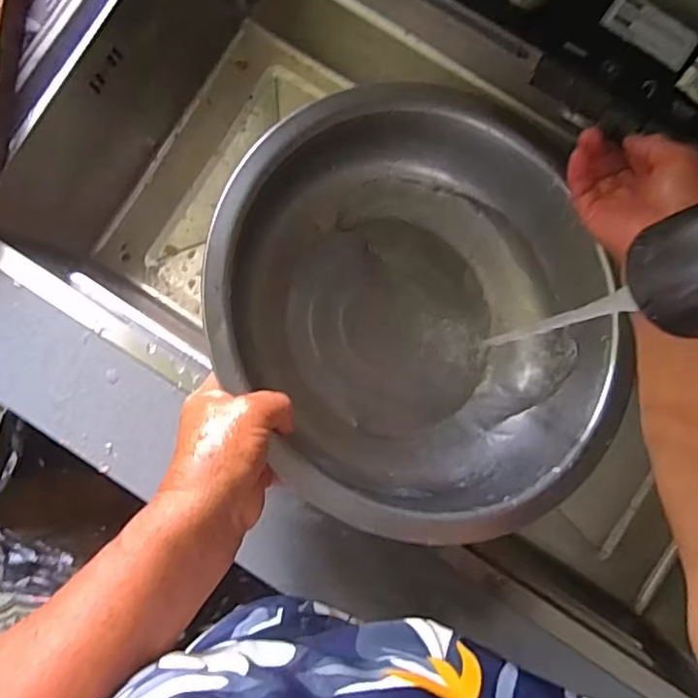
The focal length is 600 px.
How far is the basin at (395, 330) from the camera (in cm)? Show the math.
Edges: (415, 83), (418, 546)
Real size ≈ 38.0 cm
Apparent size = √((418 - 415)² + (546 - 83)²) = 463 px
Distance from the camera = focal length · real size / apparent size = 600 · 38.0 / 463 = 49.2 cm
